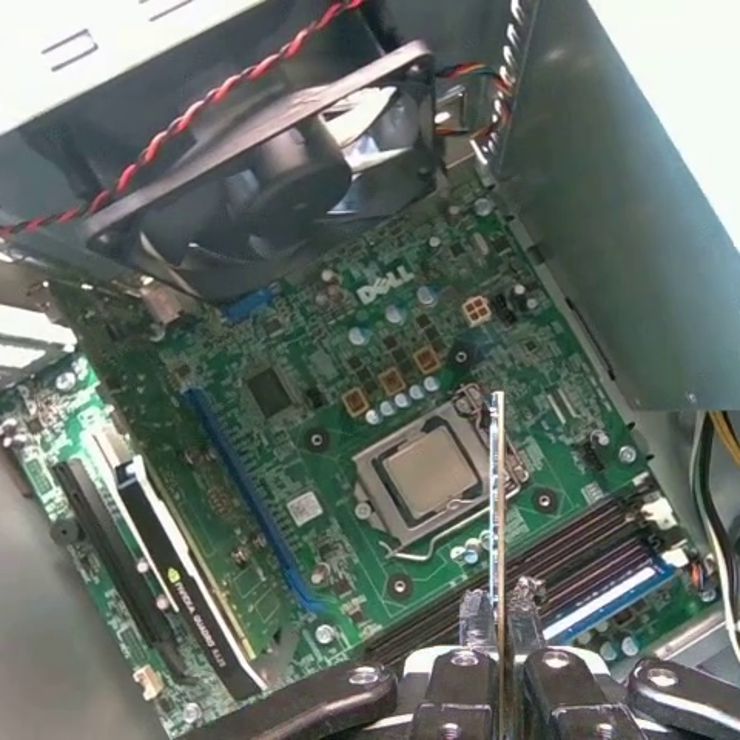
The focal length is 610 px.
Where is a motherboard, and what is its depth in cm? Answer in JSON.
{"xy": [255, 469], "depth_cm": 27.5}
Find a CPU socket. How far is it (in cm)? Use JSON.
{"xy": [423, 477], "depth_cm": 27.1}
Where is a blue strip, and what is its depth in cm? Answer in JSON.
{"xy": [196, 400], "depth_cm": 26.7}
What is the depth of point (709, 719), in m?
0.09
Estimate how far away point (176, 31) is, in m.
0.12
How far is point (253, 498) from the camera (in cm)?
26.6
